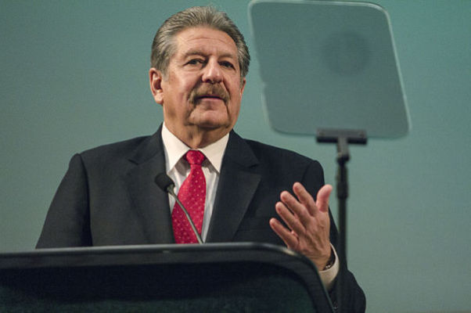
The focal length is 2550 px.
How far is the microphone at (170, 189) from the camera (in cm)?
454.0
